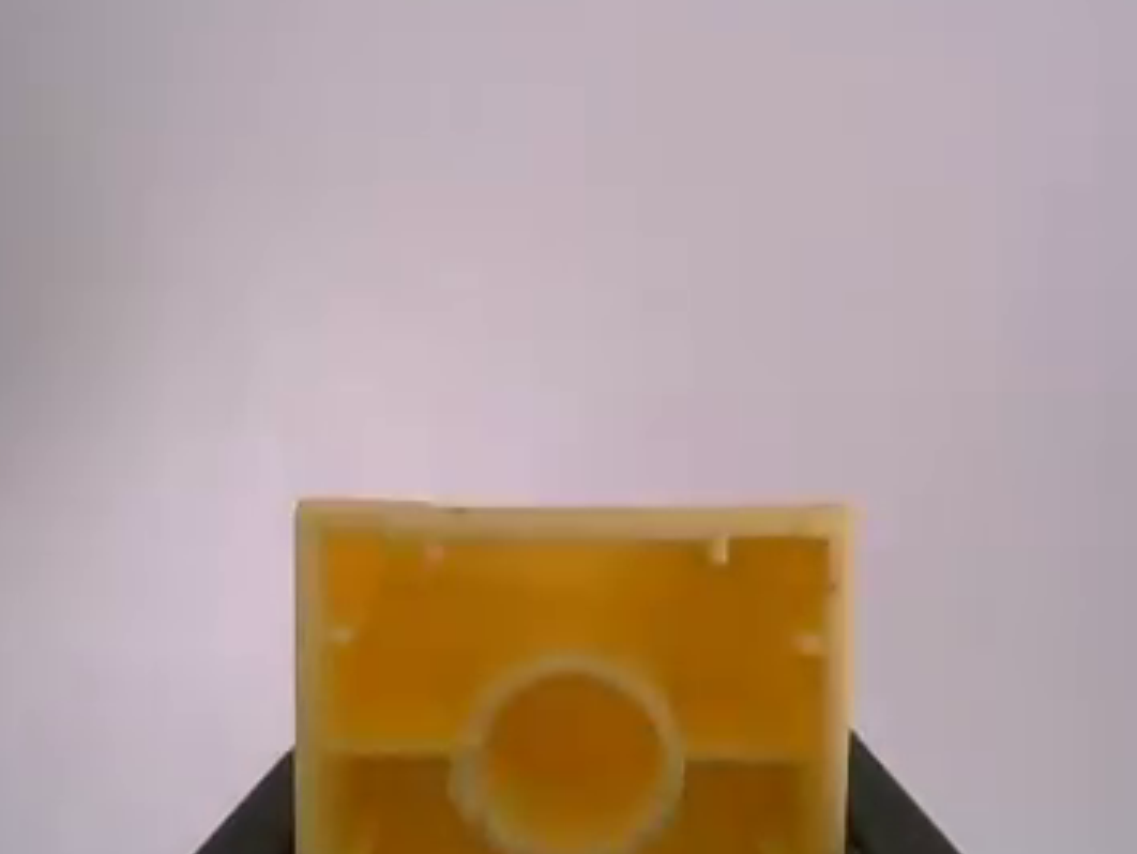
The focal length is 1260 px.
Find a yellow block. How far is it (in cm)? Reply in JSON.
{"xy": [573, 839], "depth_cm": 6.6}
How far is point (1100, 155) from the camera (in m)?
0.316
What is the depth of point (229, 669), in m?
0.223
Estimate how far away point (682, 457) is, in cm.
26.5
